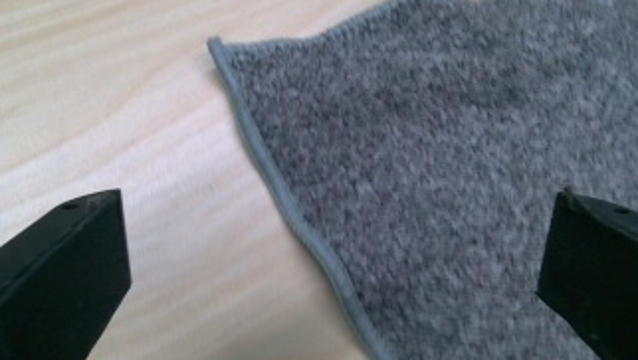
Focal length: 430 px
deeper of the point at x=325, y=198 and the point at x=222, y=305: the point at x=325, y=198
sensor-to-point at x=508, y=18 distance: 21 cm
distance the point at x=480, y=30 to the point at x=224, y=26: 12 cm
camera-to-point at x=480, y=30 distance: 20 cm
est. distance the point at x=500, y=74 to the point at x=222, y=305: 15 cm
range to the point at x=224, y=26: 18 cm
